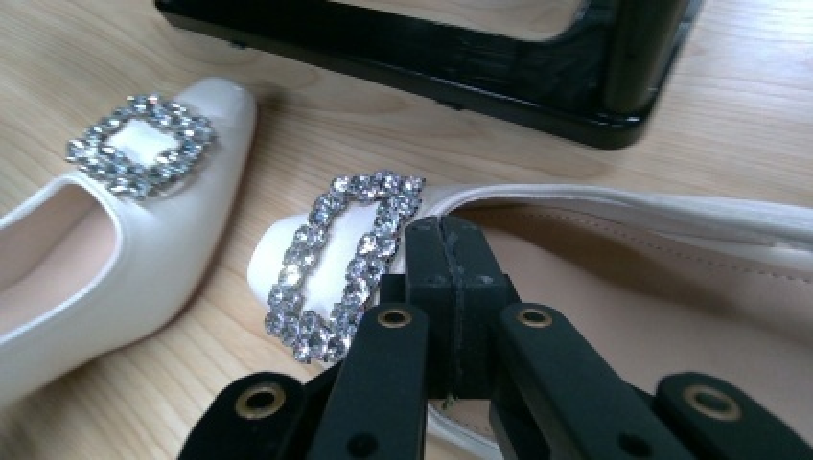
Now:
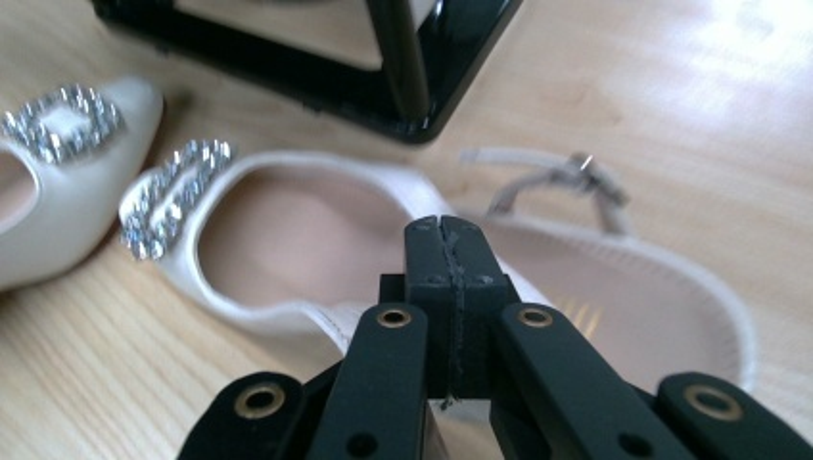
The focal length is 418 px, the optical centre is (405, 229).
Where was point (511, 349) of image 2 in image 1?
on the gripper
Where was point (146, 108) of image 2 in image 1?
[238, 116]
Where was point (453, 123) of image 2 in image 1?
[665, 111]
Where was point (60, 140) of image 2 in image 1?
[141, 167]
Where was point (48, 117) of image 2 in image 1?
[123, 138]
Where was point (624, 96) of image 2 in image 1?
out of view
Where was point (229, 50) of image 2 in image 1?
[329, 34]
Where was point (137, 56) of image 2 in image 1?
[207, 52]
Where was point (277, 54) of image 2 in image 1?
[396, 33]
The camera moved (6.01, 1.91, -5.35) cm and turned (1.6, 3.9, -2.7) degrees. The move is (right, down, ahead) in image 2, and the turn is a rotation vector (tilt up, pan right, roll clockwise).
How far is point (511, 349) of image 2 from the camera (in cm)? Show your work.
Match in image 1: it moves with the camera, so can't triangulate
Depth ≈ 6.8 cm
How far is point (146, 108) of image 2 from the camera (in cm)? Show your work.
Match in image 1: (238, 116)
Lens distortion: small
With the camera's turn undone = (238, 116) rotated by (-1.6, -3.9, 2.7) degrees = (211, 117)
Shift in x = 211 − 146 = 65 px
Pixels from centre = 211 − 405 = -194 px
Depth = (focal length × move right − pixels from centre × move ahead) ÷ shift = (418 × 6.01 − (-194) × (-5.35)) ÷ 65 = (2512.18 − 1037.9) ÷ 65 = 1474.28 ÷ 65 = 22.7 cm
